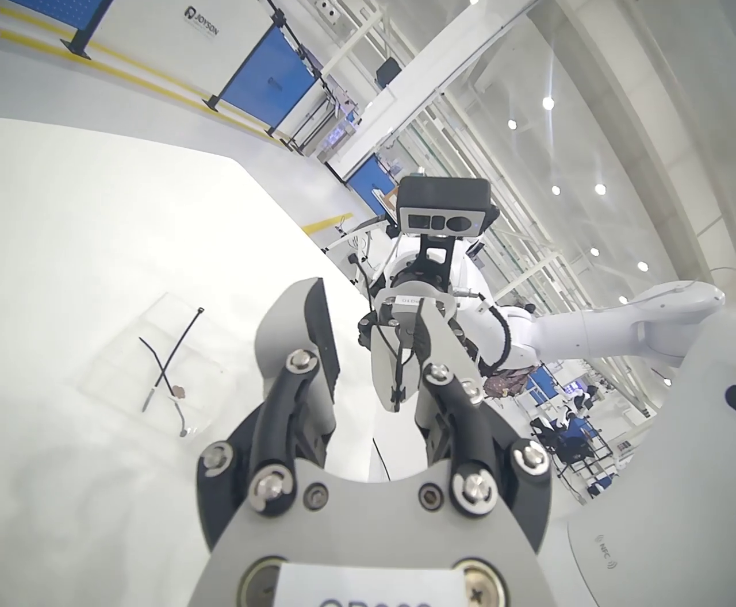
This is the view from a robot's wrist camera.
I want to know how far the spot at pixel [156, 289] is from the spot at pixel [650, 279]. In feet, please.
=> I get 21.5 ft.
I want to know how far the spot at pixel [236, 83] is from the spot at pixel [607, 257]. In feet, please.
=> I get 19.8 ft.
I want to know how far the spot at pixel [612, 233] is from the spot at pixel [417, 154]. In feet, please.
=> I get 12.0 ft.
Guess how far the spot at pixel [612, 233] is from the lens. In feet, please.
=> About 14.6 ft from the camera.
Depth to the spot at pixel [156, 289], please. In feet, please.
=> It's about 0.9 ft away.
How much distance separates the camera from the spot at pixel [650, 279]? In feet, please.
=> 14.7 ft, roughly.
